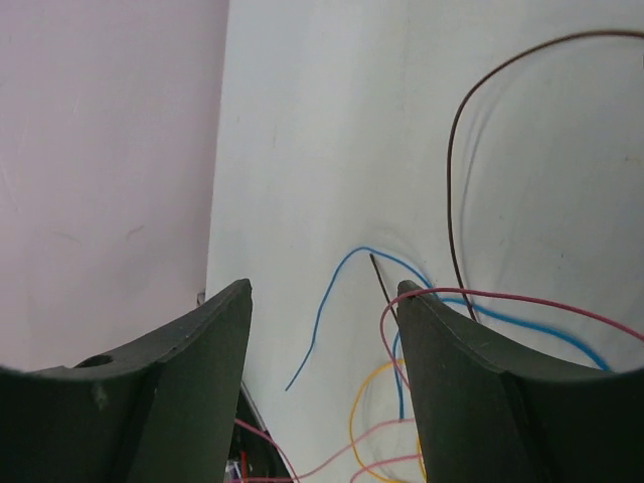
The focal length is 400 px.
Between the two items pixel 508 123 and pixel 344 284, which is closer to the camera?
pixel 508 123

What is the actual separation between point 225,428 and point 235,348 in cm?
2.3

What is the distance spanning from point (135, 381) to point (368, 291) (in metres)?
0.222

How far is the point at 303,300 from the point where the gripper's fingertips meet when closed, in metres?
0.217

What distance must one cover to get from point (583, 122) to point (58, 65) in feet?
2.166

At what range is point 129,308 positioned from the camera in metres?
0.705

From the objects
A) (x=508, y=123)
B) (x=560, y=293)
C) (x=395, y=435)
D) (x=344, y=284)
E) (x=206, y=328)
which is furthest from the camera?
(x=344, y=284)

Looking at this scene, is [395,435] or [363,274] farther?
[363,274]

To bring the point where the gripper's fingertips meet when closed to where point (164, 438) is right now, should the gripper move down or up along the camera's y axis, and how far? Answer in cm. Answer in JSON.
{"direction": "down", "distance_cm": 1.8}

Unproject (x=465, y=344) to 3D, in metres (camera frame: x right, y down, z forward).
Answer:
(0.030, 0.022, 0.085)

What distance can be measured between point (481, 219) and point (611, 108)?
0.226 feet

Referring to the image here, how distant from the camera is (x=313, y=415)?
0.346 metres

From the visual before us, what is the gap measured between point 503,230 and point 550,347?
54mm

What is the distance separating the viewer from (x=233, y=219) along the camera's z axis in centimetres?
55.2

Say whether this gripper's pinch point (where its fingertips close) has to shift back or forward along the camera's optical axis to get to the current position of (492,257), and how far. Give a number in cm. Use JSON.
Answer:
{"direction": "forward", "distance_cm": 3.8}

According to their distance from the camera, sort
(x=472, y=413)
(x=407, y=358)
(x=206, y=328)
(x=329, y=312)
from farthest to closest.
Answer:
(x=329, y=312), (x=407, y=358), (x=206, y=328), (x=472, y=413)

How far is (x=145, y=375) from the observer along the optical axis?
65 mm

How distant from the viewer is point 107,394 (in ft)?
0.171

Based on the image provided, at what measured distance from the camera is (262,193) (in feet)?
1.494

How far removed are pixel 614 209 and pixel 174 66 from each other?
0.647 metres

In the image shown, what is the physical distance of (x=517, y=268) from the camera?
0.175m

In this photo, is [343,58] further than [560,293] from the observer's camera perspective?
Yes

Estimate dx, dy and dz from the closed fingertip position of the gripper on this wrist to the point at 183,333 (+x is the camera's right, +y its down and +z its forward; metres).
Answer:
(-0.032, 0.004, -0.057)

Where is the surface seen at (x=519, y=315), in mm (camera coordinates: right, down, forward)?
(86, 32, 175)

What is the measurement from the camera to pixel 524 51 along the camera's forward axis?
172 millimetres

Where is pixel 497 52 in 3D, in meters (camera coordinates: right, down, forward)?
(0.081, -0.091, 0.185)

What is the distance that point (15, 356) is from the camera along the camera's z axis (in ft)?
2.111
